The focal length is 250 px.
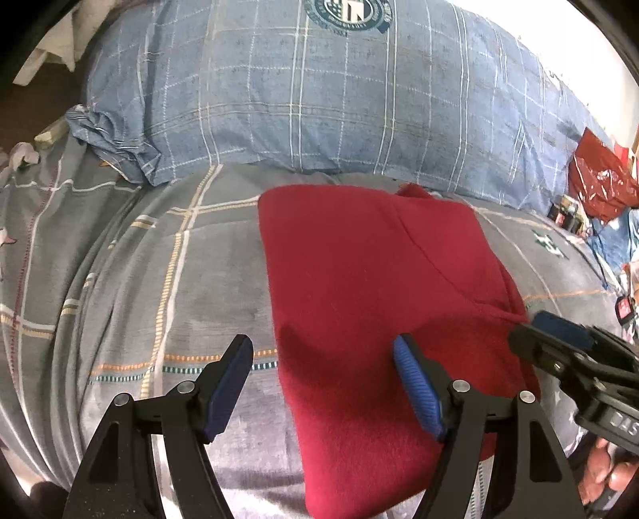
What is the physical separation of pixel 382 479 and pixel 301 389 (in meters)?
0.061

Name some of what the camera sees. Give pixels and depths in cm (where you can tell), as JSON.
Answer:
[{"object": "grey checked bedsheet", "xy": [167, 279], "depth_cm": 20.7}, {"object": "large blue checked pillow", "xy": [319, 100], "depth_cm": 34.3}, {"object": "red fleece garment", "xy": [371, 303], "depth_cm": 14.7}, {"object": "red plastic bag", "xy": [602, 184]}]

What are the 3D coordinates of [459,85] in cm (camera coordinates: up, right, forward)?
(34.3, 26.2, 31.6)

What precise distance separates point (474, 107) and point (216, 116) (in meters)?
0.467

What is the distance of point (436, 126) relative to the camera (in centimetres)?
36.3

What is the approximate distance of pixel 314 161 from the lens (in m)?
0.405

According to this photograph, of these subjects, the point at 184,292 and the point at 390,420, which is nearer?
the point at 390,420

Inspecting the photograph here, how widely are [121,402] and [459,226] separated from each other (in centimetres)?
24.7

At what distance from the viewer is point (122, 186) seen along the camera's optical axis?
0.279m

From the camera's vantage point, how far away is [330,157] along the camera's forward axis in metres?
0.403

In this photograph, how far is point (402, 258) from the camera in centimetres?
17.3

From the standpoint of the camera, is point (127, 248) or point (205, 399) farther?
point (127, 248)

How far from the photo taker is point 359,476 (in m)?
0.084

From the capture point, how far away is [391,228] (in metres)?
0.190

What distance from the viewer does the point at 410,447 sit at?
91 mm

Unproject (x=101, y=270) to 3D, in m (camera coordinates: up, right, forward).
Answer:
(-0.001, -0.245, 0.207)

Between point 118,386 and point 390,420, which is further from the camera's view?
point 118,386

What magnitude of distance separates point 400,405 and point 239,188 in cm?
31.3
